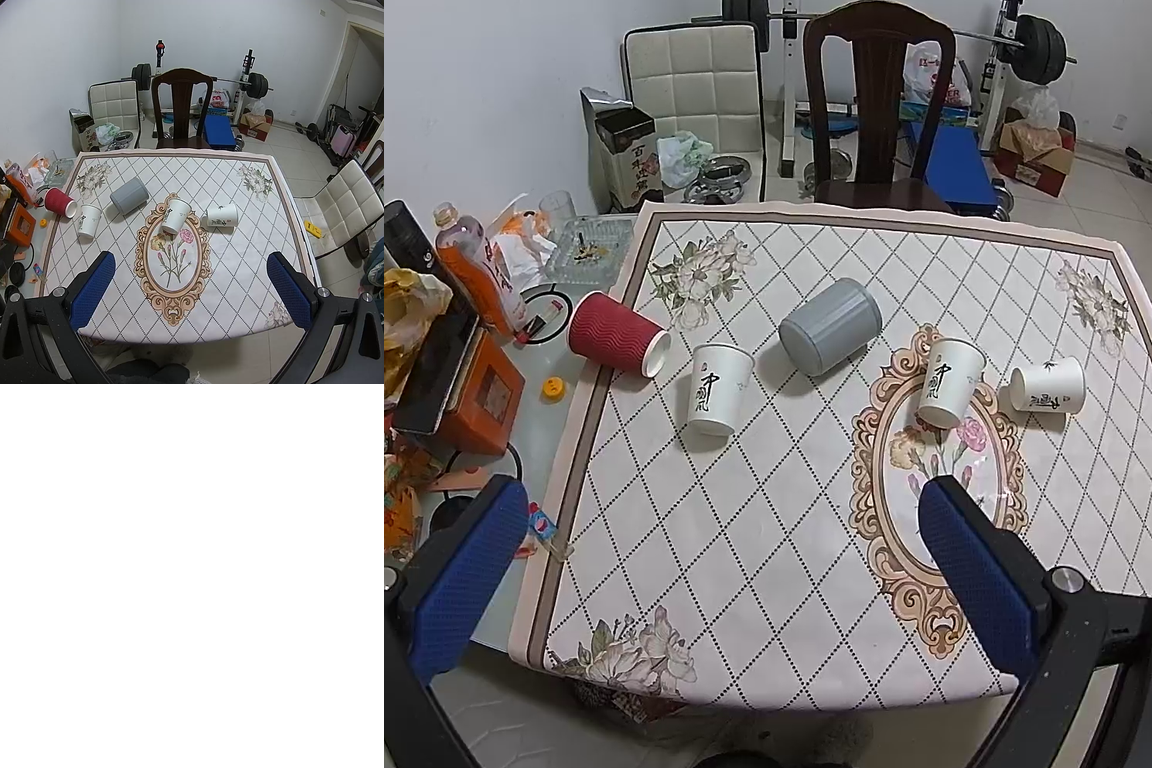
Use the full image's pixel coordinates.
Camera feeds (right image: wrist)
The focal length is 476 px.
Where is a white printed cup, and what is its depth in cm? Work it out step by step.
Pixel: (715, 388)
Edge pixels: (690, 385), (742, 396)
Size in pixels = sqrt((742 - 690)**2 + (396 - 385)**2) = 53 px
Actual size ~ 5.9 cm
Distance = focal length * actual size / size in pixels = 476 * 5.9 / 53 = 53.0 cm
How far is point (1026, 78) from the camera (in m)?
1.567
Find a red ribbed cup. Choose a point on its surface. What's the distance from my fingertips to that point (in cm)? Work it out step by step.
Where the fingertips would meet: pixel (719, 463), depth ~ 13.1 cm
Red ribbed cup: pixel (616, 342), depth ~ 56.3 cm
Ahead = object depth - fingertip depth = 56.3 - 13.1 = 43.2 cm
Right of the fingertips ~ -12.3 cm
Down from the fingertips ~ -3.1 cm
Total distance = sqrt(ahead**2 + right**2 + down**2) = sqrt(43.2**2 + (-12.3)**2 + (-3.1)**2) = 45.0 cm
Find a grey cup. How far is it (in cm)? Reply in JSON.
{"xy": [829, 325], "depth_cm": 53.4}
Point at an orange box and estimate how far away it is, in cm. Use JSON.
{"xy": [486, 396], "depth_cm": 52.2}
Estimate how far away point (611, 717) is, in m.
0.570
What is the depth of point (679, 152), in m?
1.282
